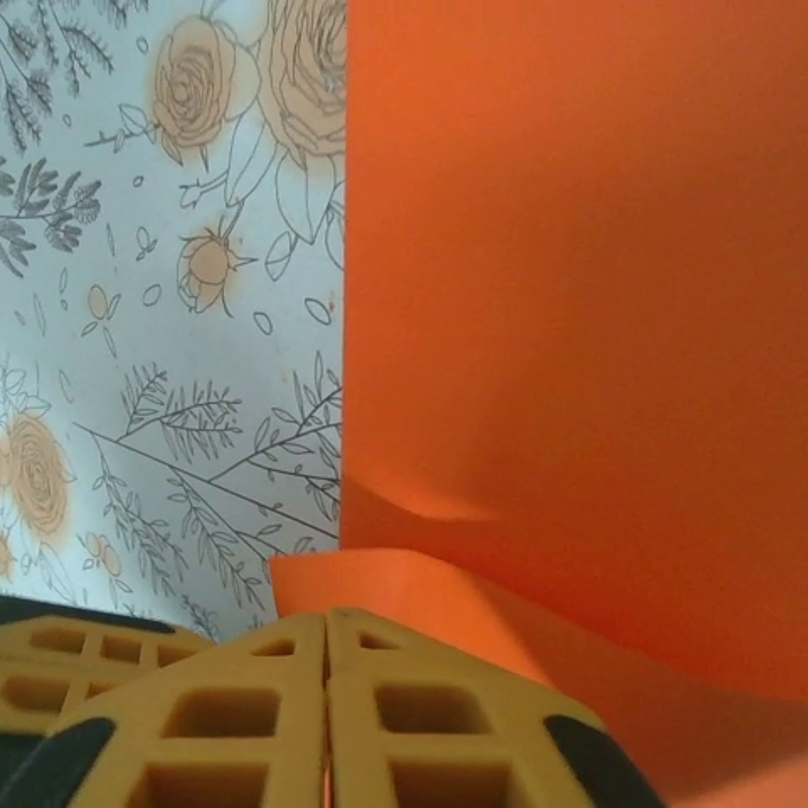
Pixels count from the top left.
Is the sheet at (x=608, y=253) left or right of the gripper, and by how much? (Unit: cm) Estimate: 3.9cm to the right.
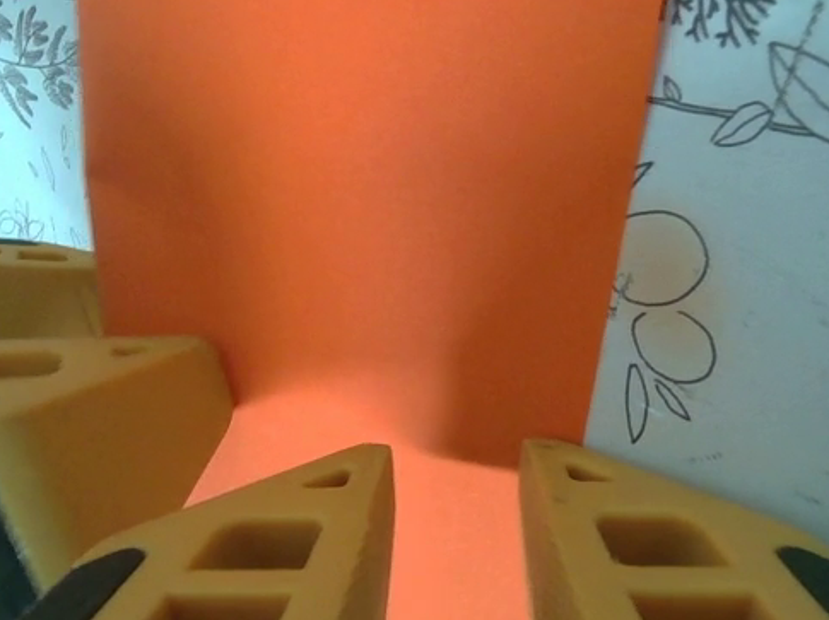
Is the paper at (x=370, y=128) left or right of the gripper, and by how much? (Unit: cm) Estimate: 1.2cm to the left.
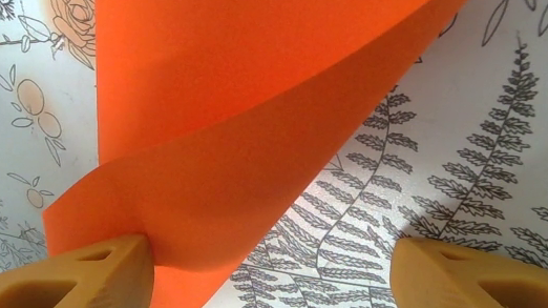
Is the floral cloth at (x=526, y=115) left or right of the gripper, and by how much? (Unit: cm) Estimate: 4.2cm to the right.
